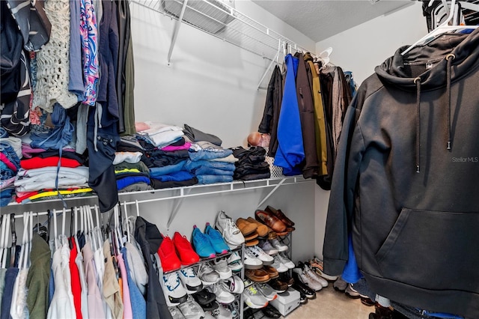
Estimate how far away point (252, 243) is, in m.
1.53
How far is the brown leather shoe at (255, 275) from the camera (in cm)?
152.6
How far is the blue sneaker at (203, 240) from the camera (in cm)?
132.3
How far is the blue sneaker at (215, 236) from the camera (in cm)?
137.0
